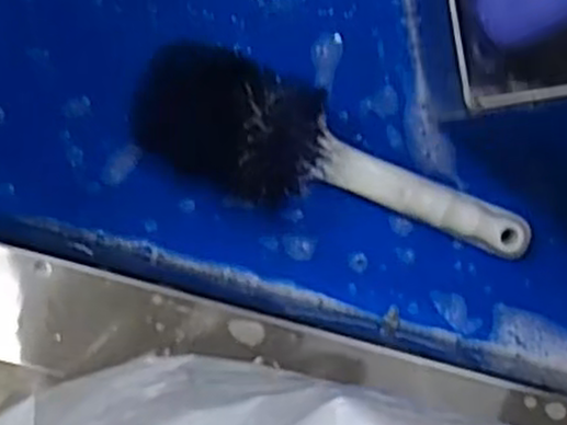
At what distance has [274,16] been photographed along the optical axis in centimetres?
53.7

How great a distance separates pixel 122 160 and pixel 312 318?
0.165m

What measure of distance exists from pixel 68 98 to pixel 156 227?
0.343ft

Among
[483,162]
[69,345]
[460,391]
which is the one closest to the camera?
[460,391]

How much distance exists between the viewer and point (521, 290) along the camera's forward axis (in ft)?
1.752

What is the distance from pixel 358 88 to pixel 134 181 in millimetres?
162

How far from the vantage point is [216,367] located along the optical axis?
0.432 m

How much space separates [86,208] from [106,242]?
2.7cm

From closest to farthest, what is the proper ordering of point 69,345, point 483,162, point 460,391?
point 460,391 → point 483,162 → point 69,345

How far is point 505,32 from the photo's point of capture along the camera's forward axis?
351 millimetres

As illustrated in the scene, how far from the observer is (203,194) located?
21.75 inches

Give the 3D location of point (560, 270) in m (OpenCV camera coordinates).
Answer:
(0.181, 0.038, 0.533)

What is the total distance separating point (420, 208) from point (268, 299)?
0.119 m

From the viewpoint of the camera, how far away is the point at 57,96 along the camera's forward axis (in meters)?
0.556

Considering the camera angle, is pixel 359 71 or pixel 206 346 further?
pixel 359 71

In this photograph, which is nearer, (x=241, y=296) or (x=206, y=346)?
(x=206, y=346)

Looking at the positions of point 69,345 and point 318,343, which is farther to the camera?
point 69,345

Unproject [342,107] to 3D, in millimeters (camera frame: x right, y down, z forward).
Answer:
(39, -69, 536)

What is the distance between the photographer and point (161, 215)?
1.825 feet

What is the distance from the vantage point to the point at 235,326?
48.0 cm

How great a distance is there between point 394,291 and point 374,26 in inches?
6.88

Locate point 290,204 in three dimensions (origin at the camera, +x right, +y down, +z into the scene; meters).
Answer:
(0.005, -0.006, 0.545)

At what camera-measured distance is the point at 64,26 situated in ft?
1.816
